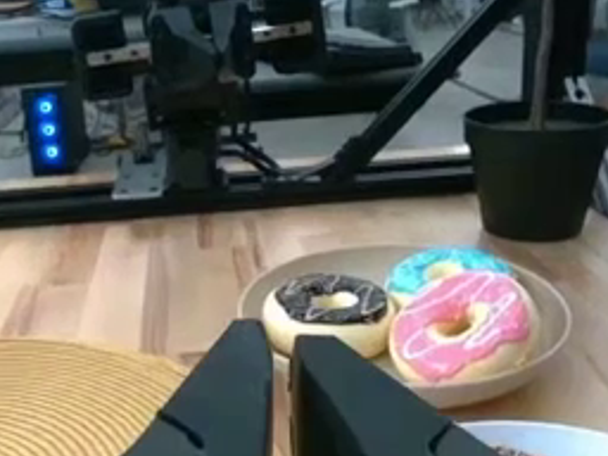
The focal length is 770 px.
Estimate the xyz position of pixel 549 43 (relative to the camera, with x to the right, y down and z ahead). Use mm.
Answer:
(183, -139, 602)

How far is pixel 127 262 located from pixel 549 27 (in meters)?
0.361

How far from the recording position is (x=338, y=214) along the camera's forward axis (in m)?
0.602

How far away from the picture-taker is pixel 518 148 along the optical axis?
20.96 inches

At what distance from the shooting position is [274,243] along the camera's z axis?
54.6cm

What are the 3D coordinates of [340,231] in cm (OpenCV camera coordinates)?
(2.5, 0.2, 57.1)

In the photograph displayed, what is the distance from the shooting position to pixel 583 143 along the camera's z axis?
1.749 ft

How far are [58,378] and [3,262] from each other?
175 mm

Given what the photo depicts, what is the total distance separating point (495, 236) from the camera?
1.840 ft

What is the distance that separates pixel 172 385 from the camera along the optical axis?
1.215 feet

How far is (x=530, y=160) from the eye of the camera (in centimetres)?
53.3

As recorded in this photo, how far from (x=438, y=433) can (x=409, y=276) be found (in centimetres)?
36.2

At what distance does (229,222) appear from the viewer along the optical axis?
1.915ft

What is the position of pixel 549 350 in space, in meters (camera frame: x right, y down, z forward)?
(0.113, 0.057, 0.374)

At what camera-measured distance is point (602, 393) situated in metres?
0.375
